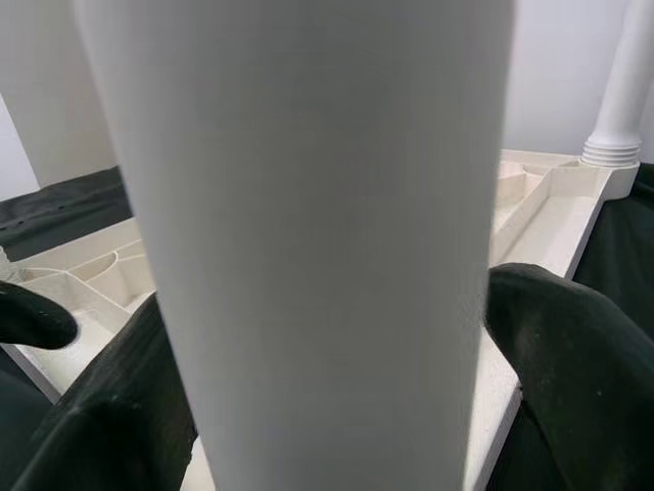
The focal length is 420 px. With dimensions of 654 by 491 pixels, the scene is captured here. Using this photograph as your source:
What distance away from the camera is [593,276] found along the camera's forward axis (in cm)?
29.9

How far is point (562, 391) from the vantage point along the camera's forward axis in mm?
67

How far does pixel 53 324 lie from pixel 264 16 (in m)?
0.182

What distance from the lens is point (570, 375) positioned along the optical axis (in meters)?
0.066

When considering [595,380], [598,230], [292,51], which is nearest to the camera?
[292,51]

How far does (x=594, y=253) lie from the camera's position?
32.7 cm

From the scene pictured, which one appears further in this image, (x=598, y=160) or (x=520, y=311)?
(x=598, y=160)

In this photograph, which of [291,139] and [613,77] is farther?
[613,77]

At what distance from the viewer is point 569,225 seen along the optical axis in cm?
35.0

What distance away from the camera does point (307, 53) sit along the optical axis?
0.041 meters

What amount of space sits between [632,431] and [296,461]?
47 millimetres

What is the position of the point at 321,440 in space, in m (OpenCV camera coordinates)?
(-0.001, 0.029, 0.060)

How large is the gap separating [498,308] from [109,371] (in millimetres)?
70

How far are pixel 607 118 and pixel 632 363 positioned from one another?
0.426 m

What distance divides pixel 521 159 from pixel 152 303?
17.69 inches

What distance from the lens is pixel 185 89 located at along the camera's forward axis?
0.141 ft

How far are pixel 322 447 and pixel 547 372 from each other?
1.59 inches

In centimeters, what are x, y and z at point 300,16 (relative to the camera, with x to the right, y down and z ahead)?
(-0.3, -2.2, 4.0)

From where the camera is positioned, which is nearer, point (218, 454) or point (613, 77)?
point (218, 454)

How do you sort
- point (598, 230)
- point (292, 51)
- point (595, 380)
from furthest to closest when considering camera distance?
point (598, 230) > point (595, 380) > point (292, 51)

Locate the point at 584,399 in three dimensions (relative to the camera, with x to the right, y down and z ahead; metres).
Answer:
(0.039, 0.024, 0.063)

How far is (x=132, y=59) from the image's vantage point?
43mm

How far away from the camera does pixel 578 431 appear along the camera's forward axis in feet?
0.208
